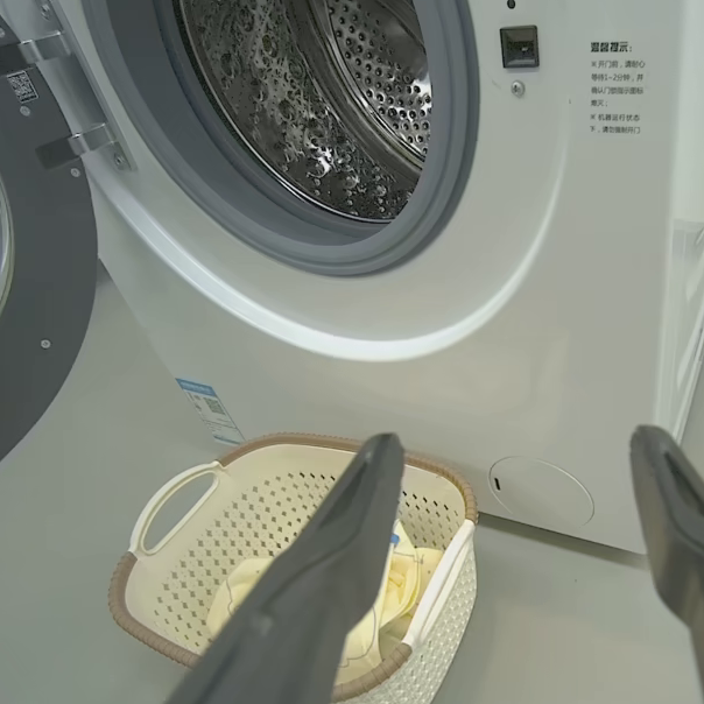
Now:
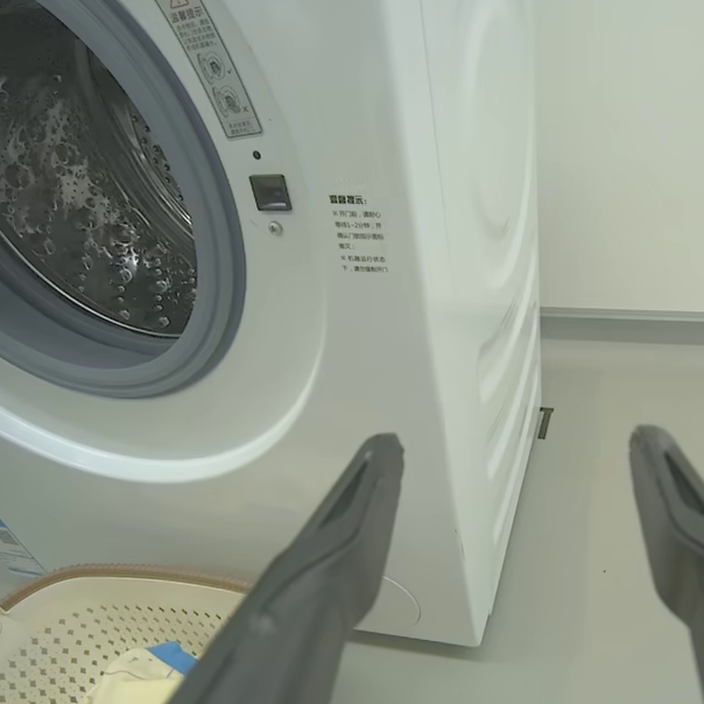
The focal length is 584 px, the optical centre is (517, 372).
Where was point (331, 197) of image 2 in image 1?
[593, 45]
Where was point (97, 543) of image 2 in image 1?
[296, 417]
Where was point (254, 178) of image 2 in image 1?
[504, 31]
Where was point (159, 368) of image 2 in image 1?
[374, 246]
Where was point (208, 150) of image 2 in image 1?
[459, 1]
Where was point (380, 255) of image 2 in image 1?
[634, 113]
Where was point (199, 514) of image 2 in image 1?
[395, 394]
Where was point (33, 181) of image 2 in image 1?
[242, 71]
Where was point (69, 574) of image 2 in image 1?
[276, 439]
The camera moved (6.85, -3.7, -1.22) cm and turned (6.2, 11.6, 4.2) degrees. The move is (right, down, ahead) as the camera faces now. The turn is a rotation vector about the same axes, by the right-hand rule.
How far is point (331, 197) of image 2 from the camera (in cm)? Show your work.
In image 1: (593, 45)
Lens distortion: small
Without the rotation = (593, 45) rotated by (-6.2, -11.6, -4.2) degrees = (453, 124)
Shift in x = 453 - 331 = 122 px
Pixels from centre = 453 - 517 = -64 px
Depth = (focal length * move right - pixels from centre * move ahead) / shift = (584 * 6.85 - (-64) * (-1.22)) / 122 = (4000.4 - 78.08) / 122 = 3922.32 / 122 = 32.2 cm
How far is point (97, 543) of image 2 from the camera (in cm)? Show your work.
In image 1: (296, 417)
Lens distortion: too large to triangulate
Estimated depth ~ 58.7 cm
